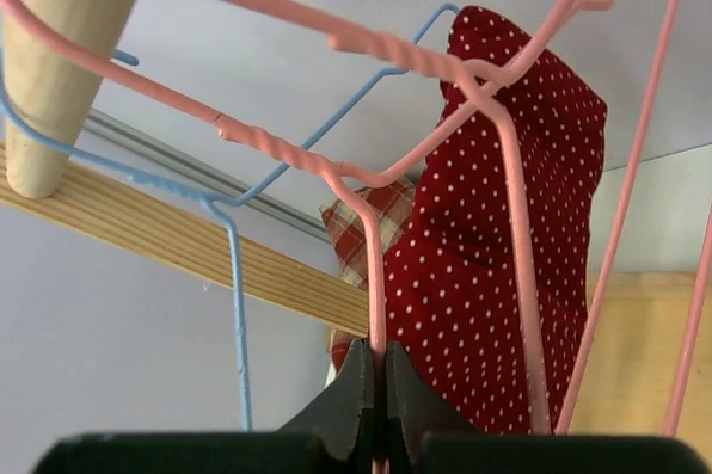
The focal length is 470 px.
Counting only the direction the gripper points, the dotted garment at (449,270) is ahead of the jaw tips by 11.2 centimeters.
Centering the tool tip on the dotted garment calls for a sideways translation of 4.0 centimeters right.
